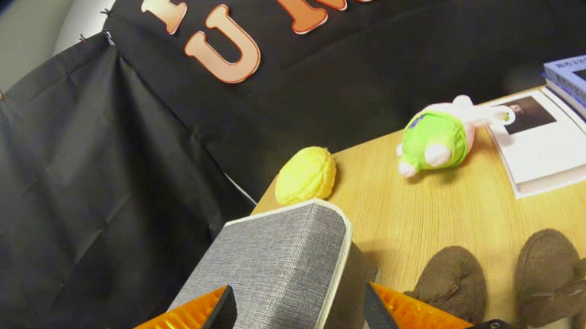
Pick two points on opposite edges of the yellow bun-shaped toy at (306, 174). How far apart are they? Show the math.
True size: about 15.3 cm
Edges: (274, 180), (336, 169)
Apparent size = sqrt((336 - 274)^2 + (180 - 169)^2) = 63 px
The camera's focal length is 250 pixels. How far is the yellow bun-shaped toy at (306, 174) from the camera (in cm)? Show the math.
Depth = focal length * true size / apparent size = 250 * 15.3 / 63 = 60.7 cm
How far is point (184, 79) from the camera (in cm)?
89.2
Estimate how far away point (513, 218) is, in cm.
24.8
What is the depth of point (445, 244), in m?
0.30
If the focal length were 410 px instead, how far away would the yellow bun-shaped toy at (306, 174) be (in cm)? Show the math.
Depth = focal length * true size / apparent size = 410 * 15.3 / 63 = 99.6 cm
